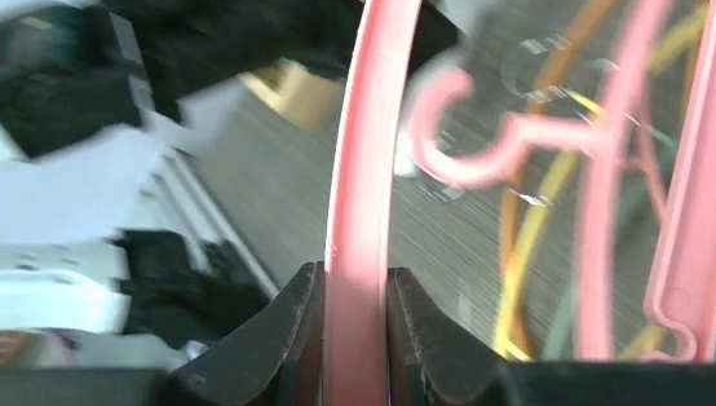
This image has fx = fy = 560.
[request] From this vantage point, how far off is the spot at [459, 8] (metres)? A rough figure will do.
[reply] ~0.49 metres
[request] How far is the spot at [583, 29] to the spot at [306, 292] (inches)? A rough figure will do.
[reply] ~15 inches
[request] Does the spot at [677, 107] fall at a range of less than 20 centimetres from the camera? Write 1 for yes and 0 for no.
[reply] 0
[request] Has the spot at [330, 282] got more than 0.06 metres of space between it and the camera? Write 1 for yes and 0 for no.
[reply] 1
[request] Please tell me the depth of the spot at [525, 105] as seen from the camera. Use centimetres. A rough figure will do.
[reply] ~44 centimetres
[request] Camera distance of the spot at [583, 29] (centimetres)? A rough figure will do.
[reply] ~42 centimetres
